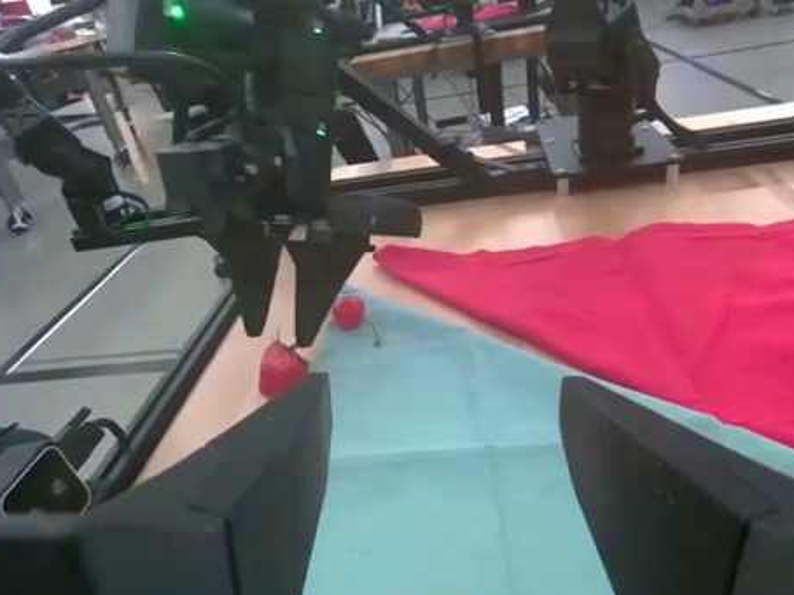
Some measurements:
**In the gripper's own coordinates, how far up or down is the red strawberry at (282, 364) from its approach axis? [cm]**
10.8 cm down

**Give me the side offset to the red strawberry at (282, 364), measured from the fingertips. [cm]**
8.7 cm left

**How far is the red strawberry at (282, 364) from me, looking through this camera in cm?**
about 37.2 cm

